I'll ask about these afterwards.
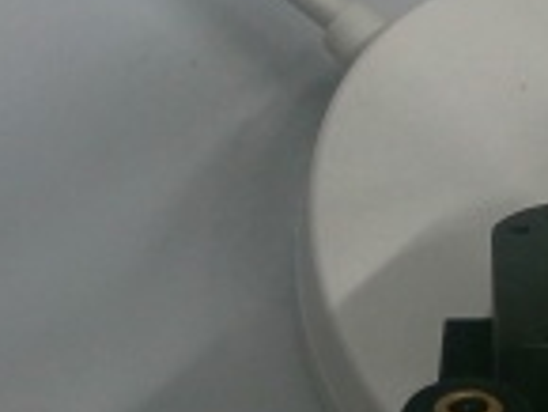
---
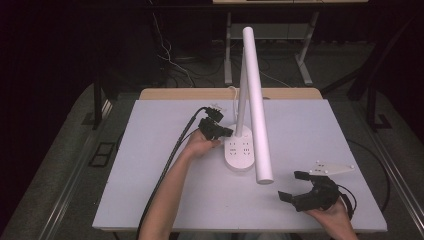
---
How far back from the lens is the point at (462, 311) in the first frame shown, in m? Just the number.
0.102
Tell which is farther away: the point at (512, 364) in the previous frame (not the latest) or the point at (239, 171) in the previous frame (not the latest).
point at (239, 171) in the previous frame (not the latest)
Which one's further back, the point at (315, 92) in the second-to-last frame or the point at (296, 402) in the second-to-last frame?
point at (315, 92) in the second-to-last frame
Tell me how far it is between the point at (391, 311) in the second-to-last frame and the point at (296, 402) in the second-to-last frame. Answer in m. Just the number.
0.031
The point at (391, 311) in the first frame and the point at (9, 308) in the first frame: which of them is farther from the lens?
point at (9, 308) in the first frame
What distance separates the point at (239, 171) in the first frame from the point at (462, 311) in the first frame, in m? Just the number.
0.058
